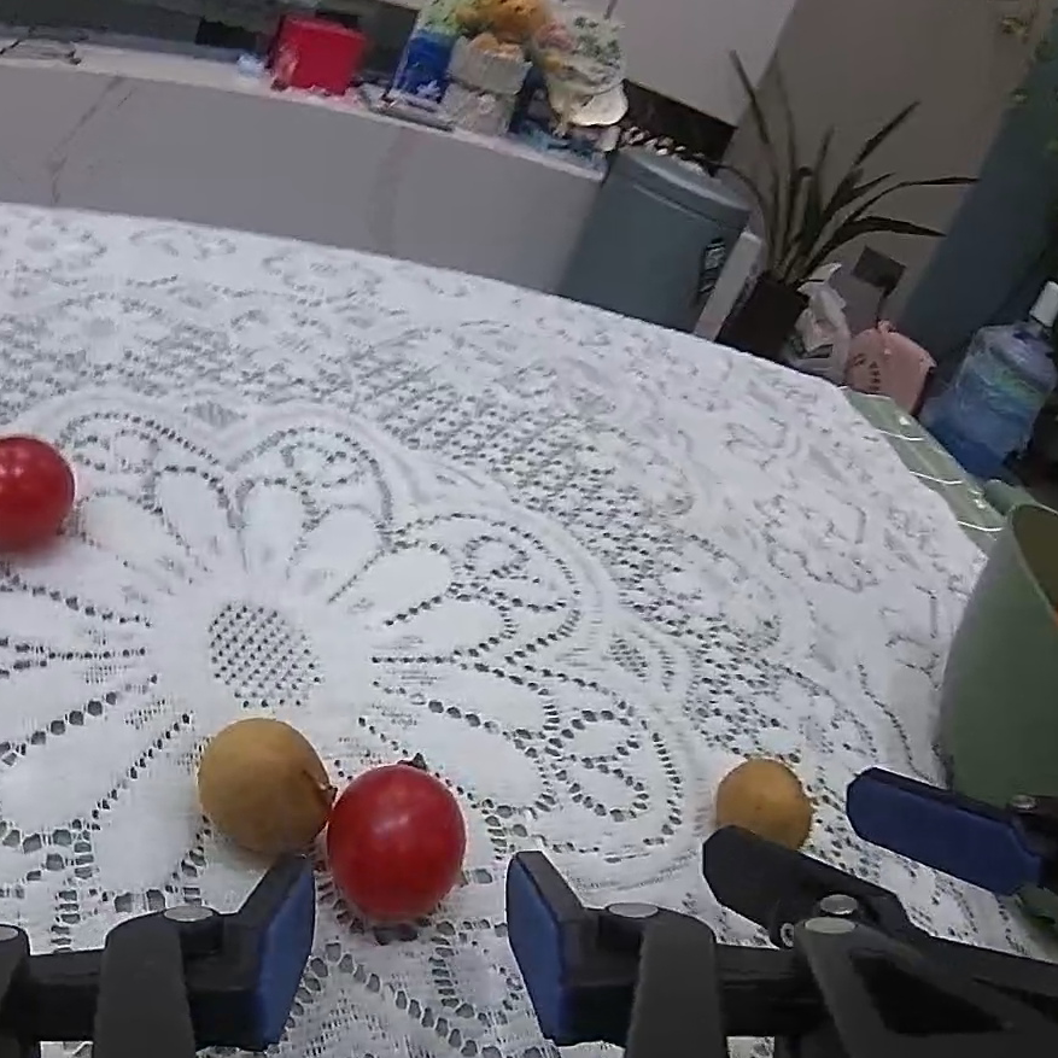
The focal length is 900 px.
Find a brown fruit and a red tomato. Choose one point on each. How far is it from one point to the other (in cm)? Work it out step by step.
Brown fruit: at (263, 783), depth ≈ 17.3 cm
Red tomato: at (397, 837), depth ≈ 17.2 cm
Gap in the image plane ≈ 2.8 cm
Depth gap = 17.3 - 17.2 = 0.1 cm
Straight-line distance = √(gap in the image plane² + depth gap²) = √(2.8² + 0.1²) = 2.8 cm
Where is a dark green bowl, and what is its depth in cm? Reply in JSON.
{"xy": [1027, 718], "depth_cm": 22.8}
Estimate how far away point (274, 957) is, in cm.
11.3
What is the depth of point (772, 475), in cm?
41.6
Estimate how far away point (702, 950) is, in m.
0.09
